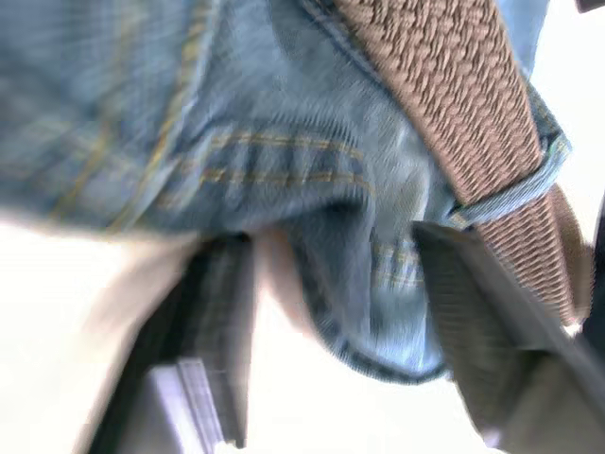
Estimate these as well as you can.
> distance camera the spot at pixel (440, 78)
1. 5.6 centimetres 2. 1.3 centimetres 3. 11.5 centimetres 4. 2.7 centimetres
3
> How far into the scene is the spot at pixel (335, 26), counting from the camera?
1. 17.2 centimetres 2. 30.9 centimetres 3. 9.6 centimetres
3
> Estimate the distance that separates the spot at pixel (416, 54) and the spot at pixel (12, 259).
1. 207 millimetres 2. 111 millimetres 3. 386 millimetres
2
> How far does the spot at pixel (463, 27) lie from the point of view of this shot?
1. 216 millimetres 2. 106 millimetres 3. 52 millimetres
2
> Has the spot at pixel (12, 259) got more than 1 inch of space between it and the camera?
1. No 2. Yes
2
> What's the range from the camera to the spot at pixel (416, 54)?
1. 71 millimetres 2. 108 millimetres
2
